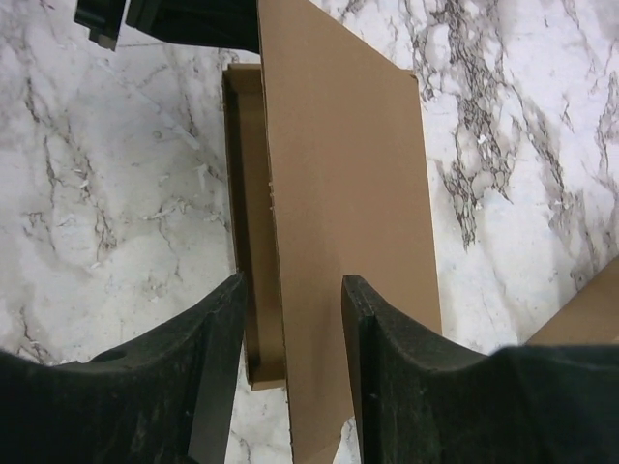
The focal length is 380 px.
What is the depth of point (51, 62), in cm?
25.3
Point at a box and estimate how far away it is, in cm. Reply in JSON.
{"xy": [330, 195], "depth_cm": 17.5}
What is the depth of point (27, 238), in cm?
24.4
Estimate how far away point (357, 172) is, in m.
0.20
